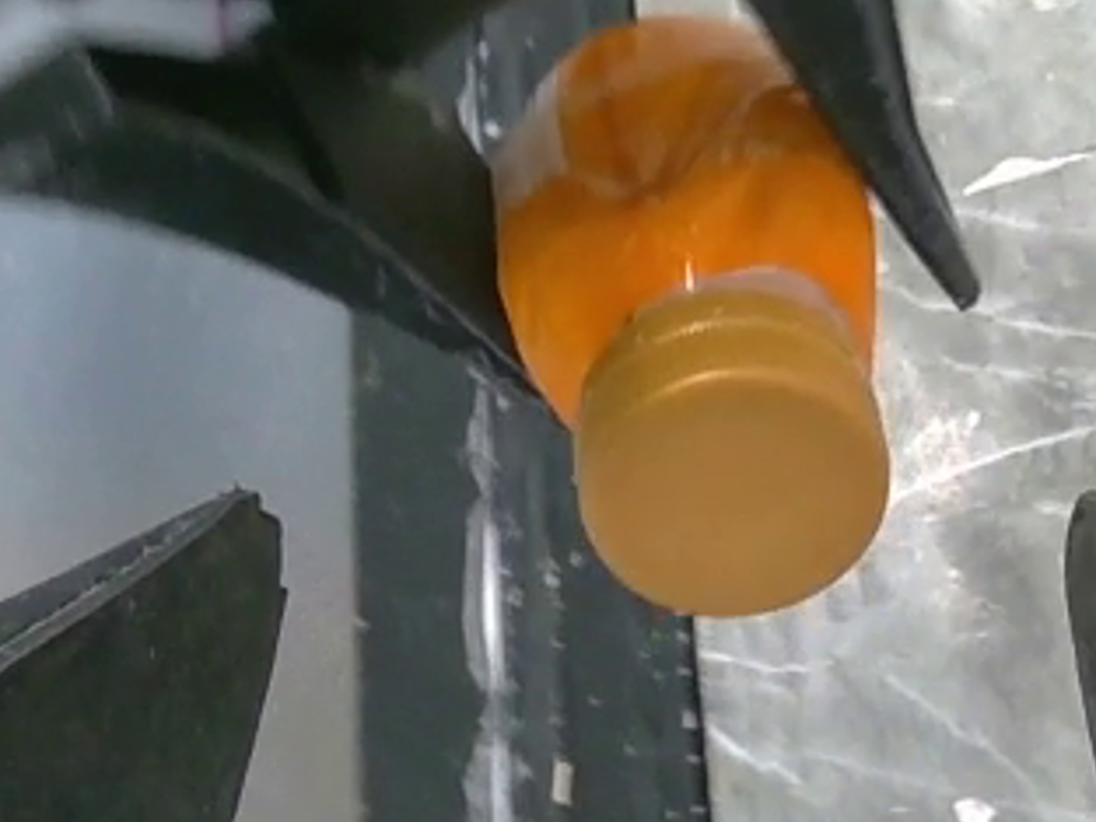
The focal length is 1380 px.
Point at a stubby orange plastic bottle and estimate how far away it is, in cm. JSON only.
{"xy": [688, 278], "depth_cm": 18.6}
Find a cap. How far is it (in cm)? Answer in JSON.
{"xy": [730, 417], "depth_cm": 16.7}
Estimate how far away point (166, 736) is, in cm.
11.9
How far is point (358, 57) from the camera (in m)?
0.206
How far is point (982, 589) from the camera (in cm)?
36.5
